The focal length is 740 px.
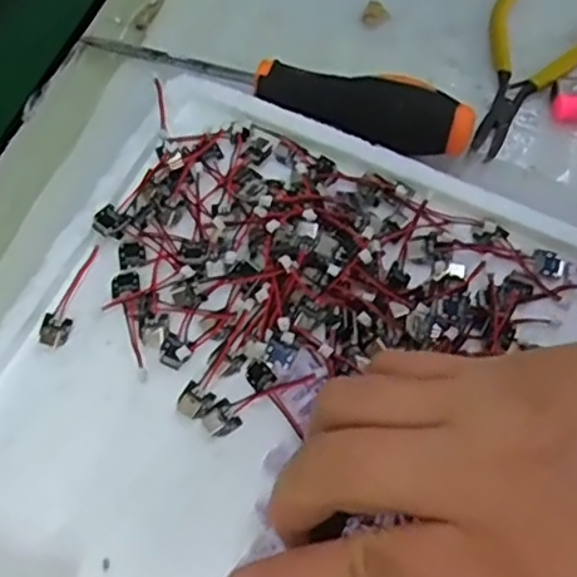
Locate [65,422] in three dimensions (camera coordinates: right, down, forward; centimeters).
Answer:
(-8.8, 5.3, 29.1)

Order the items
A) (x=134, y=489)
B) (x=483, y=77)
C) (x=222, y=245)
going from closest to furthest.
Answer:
(x=134, y=489), (x=222, y=245), (x=483, y=77)

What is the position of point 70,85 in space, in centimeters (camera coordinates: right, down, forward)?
(-11.2, -10.4, 37.6)

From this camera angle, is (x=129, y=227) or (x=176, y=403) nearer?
(x=176, y=403)

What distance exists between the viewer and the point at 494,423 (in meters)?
0.188

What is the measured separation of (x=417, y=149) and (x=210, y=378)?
0.142m

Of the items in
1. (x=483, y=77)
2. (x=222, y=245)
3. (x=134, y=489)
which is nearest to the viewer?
(x=134, y=489)

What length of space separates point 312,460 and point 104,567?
0.117m

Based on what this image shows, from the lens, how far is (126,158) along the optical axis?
0.333 metres

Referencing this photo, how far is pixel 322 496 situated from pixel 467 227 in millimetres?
160

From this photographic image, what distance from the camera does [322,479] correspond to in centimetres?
19.9

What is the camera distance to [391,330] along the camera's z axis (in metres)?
0.299

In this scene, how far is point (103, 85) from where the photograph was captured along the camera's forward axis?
375mm

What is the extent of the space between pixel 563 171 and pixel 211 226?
17.1cm

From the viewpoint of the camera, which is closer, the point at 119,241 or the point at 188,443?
the point at 188,443

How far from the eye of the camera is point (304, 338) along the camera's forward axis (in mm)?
299

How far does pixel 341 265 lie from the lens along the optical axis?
30.4 cm

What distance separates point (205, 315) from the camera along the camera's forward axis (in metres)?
0.305

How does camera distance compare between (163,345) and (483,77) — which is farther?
(483,77)

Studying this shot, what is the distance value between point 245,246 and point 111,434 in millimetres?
96

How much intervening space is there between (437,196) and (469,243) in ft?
0.087

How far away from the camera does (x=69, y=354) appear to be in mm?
301

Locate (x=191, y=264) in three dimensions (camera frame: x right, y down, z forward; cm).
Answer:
(-4.1, -1.0, 30.9)
